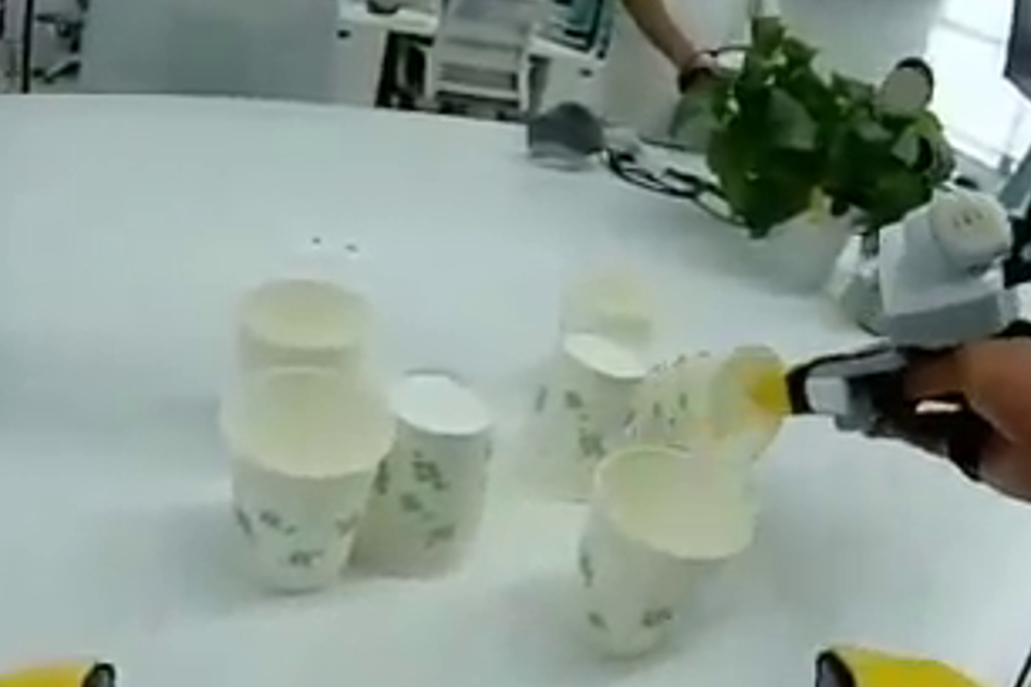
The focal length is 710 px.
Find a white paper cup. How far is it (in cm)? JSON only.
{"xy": [308, 436], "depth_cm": 29.1}
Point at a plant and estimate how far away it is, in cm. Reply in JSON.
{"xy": [803, 136], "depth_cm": 74.3}
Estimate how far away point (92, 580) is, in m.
0.284
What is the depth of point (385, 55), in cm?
290.8
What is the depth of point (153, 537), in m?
0.318
